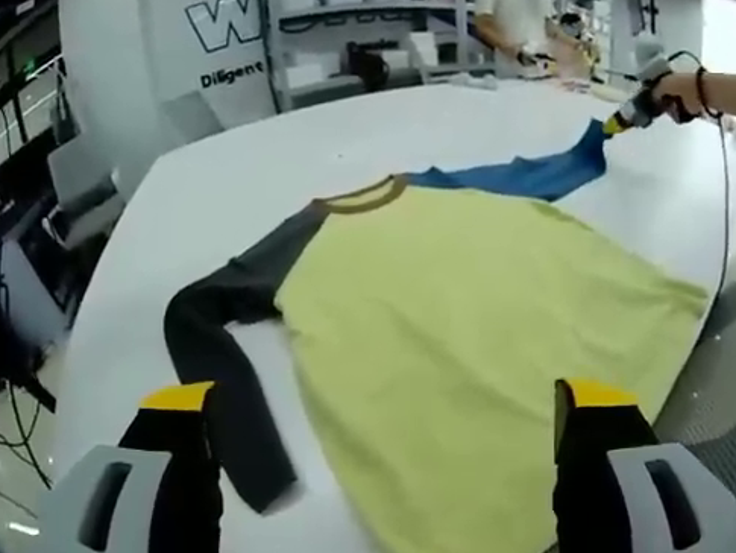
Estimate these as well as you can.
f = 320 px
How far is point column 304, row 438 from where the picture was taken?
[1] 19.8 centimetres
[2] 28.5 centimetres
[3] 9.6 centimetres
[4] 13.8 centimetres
[1] 19.8 centimetres
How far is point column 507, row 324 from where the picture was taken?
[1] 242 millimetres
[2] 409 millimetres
[1] 242 millimetres
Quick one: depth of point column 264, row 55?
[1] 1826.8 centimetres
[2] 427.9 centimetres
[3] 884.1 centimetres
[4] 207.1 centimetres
[4] 207.1 centimetres
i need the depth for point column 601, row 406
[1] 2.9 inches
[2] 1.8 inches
[1] 2.9 inches
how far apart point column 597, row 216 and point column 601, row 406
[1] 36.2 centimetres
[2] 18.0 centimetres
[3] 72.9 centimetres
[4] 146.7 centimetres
[1] 36.2 centimetres
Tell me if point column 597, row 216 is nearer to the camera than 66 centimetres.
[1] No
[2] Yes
[2] Yes
